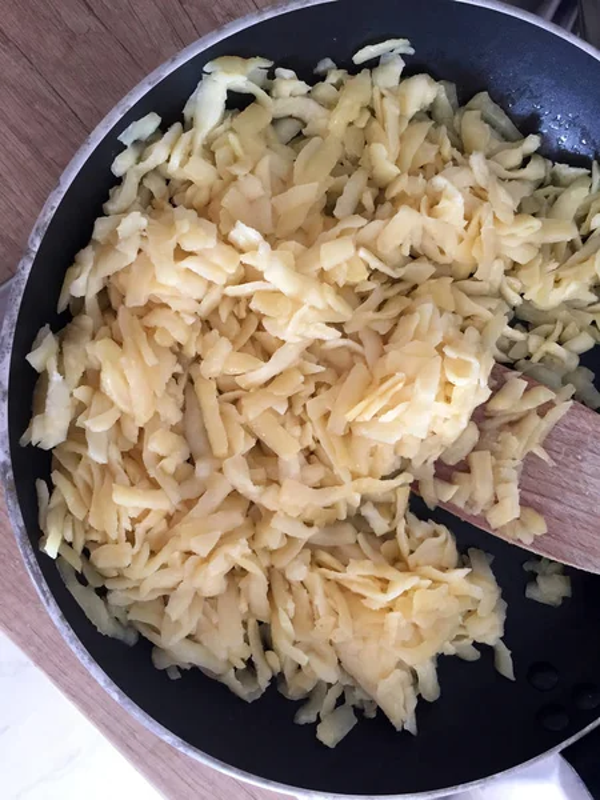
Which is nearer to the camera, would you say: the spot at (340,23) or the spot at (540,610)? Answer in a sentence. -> Of the spot at (340,23) and the spot at (540,610), the lower depth value goes to the spot at (340,23).
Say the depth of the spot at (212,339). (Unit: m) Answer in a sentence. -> Looking through the camera, the spot at (212,339) is about 0.362 m away.
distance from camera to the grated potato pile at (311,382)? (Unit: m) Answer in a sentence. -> The photo places the grated potato pile at (311,382) at a depth of 0.371 m.
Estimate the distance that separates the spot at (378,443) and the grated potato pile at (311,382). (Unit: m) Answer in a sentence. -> The straight-line distance between the spot at (378,443) and the grated potato pile at (311,382) is 0.027 m.
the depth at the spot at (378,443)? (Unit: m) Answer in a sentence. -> From the lens, the spot at (378,443) is about 0.371 m away.
